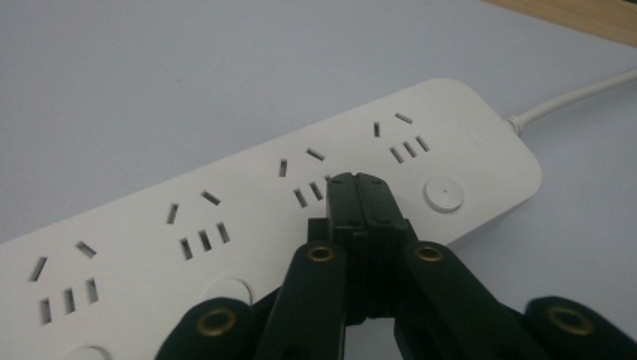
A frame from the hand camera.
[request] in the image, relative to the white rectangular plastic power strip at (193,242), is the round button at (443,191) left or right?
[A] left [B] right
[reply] B
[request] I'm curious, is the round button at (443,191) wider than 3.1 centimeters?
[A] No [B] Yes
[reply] A
